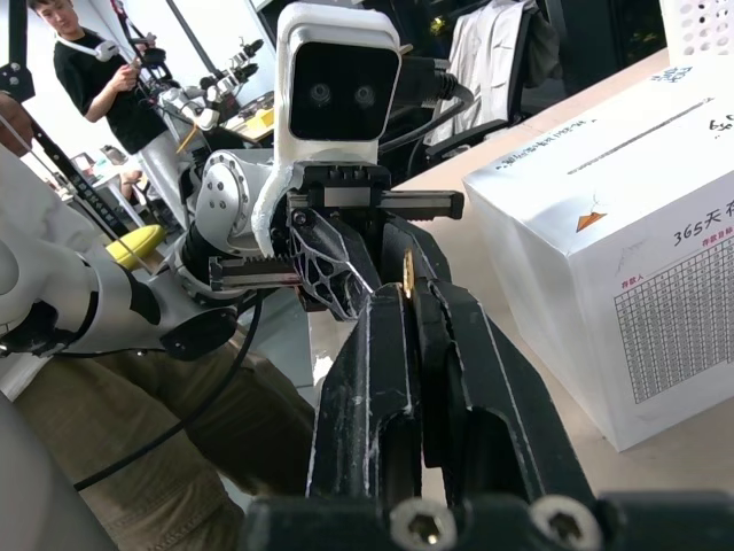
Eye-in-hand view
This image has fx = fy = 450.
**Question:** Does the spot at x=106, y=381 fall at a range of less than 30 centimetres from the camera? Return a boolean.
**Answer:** False

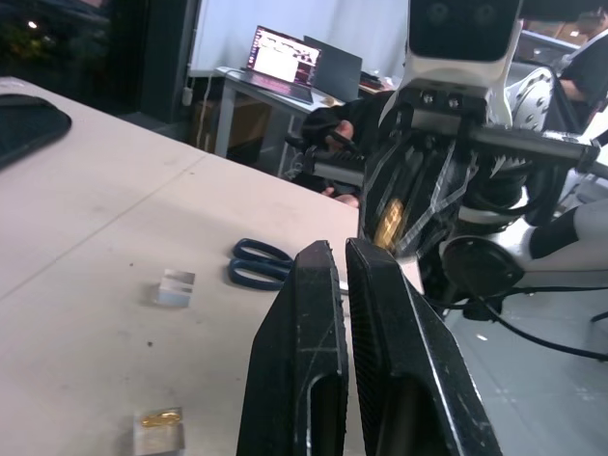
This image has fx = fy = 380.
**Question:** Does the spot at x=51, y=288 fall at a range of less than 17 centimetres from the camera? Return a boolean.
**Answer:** False

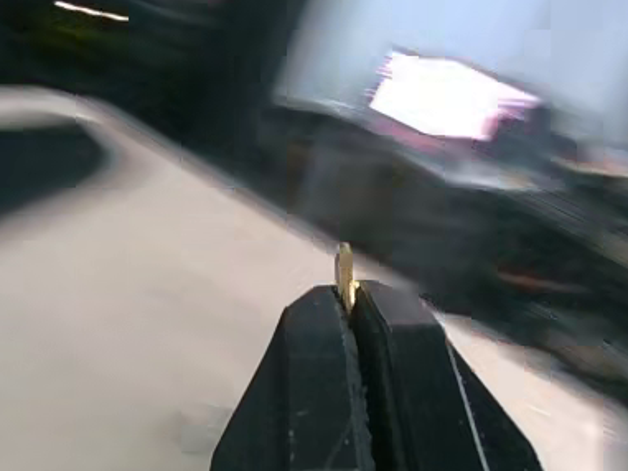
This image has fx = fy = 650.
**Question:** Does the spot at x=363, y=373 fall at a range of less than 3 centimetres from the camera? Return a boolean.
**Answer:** False

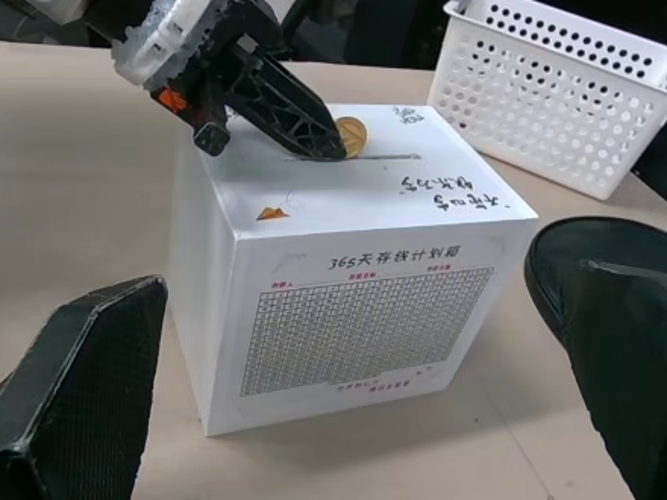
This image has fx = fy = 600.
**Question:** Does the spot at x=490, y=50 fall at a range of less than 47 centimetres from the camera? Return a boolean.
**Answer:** False

